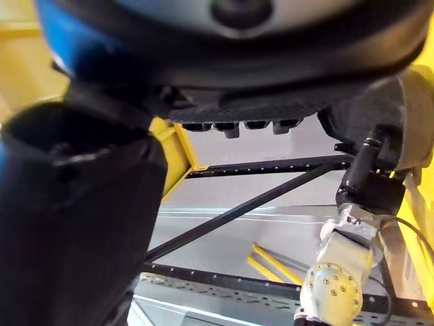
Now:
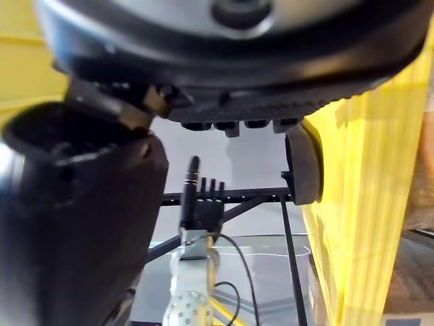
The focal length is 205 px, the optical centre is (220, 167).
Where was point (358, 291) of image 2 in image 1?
out of view
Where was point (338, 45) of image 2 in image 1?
on the gripper
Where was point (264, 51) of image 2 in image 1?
on the gripper
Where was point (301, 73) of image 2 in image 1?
on the gripper
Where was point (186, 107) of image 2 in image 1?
on the gripper
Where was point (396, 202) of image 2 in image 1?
out of view
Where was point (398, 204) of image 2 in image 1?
out of view
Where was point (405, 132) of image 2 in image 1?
out of view
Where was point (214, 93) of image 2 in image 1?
on the gripper
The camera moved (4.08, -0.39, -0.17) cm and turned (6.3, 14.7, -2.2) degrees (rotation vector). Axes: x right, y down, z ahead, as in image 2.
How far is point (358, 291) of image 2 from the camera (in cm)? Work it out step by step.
Same point in image 1: out of view, so can't triangulate
Depth ≈ 23.0 cm
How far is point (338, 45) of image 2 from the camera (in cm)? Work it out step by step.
Same point in image 1: it moves with the camera, so can't triangulate
Depth ≈ 4.3 cm
